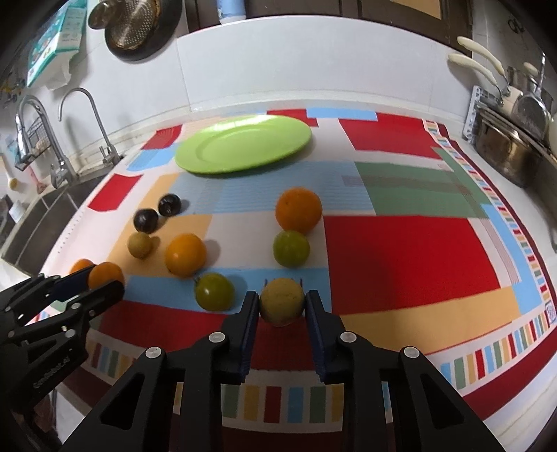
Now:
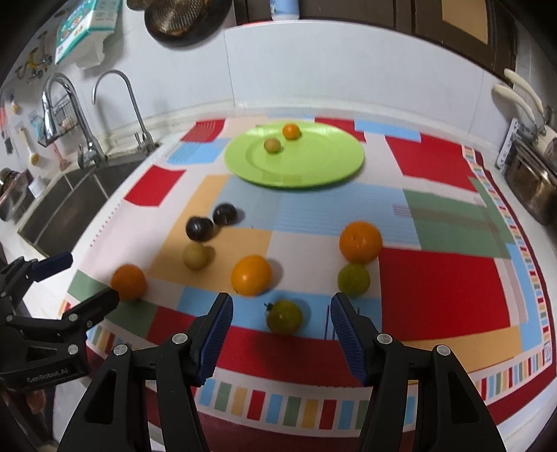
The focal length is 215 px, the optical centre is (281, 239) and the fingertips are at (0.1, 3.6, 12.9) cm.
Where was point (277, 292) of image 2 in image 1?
[213, 271]
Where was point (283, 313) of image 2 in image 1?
[210, 287]
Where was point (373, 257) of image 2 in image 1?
[312, 223]
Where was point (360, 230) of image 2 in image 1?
[294, 198]
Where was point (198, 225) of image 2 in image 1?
[143, 217]
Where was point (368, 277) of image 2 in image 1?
[307, 244]
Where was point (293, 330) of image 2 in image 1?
[224, 306]
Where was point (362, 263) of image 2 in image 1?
[301, 231]
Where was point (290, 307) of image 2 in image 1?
[217, 279]
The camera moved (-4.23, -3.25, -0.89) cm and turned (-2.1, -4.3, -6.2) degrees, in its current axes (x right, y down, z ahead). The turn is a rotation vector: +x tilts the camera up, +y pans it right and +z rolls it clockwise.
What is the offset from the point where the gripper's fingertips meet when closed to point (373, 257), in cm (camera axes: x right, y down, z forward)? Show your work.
Match in image 1: (312, 223)
Lens distortion: too large to triangulate
Estimated depth ~ 17.7 cm
Right of the camera ~ 8.1 cm
Down from the camera ~ 1.6 cm
From the fingertips = (right, down, depth) - fingertips = (8.1, 1.6, 17.7) - (0.1, 3.6, 12.9) = (8.0, -2.0, 4.8) cm
Between the fingers? no
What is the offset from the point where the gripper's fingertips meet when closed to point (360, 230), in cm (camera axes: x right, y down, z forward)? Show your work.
Match in image 1: (294, 198)
Lens distortion: too large to triangulate
Estimated depth ~ 17.9 cm
Right of the camera ~ 6.9 cm
Down from the camera ~ -0.7 cm
From the fingertips = (right, down, depth) - fingertips = (6.9, -0.7, 17.9) - (0.1, 3.6, 12.9) = (6.8, -4.3, 5.0) cm
Between the fingers? no
